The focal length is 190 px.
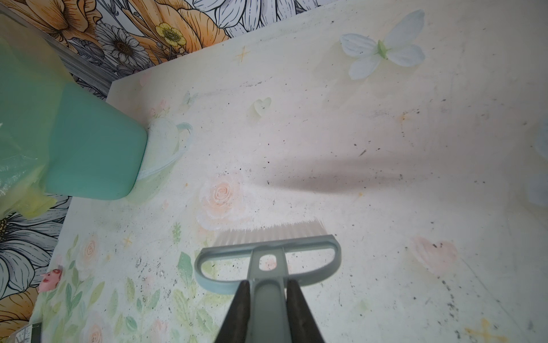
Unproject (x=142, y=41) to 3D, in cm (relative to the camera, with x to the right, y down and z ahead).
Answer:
(-31.6, -32.9, 48.3)

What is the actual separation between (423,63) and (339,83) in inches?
3.91

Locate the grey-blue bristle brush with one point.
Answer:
(267,252)

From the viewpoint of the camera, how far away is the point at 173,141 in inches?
16.31

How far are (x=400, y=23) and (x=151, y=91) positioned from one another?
54.9cm

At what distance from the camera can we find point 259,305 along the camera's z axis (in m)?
0.076

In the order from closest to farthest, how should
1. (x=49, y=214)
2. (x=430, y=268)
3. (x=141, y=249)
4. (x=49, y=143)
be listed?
(x=430, y=268)
(x=49, y=143)
(x=141, y=249)
(x=49, y=214)

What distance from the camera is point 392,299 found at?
19.7 centimetres

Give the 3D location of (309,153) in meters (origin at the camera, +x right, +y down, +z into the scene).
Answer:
(0.059, -0.037, 0.274)

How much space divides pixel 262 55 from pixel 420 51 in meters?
0.247

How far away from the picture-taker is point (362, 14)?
294 mm

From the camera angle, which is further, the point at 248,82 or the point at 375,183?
the point at 248,82

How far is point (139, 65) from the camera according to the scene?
56.7 centimetres

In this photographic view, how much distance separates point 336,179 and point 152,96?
0.504m

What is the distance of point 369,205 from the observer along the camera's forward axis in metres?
0.226

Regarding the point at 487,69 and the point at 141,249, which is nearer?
the point at 487,69

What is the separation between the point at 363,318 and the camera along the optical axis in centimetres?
20.3

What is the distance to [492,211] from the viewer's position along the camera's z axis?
0.596ft
